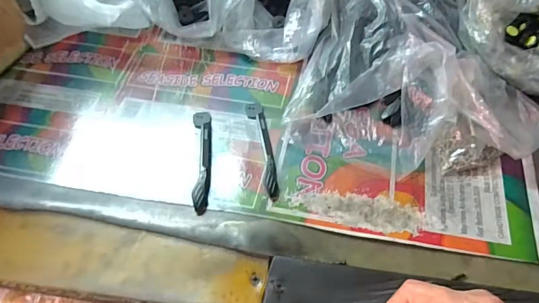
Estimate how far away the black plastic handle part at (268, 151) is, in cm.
36.2
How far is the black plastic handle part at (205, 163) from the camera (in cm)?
35.2
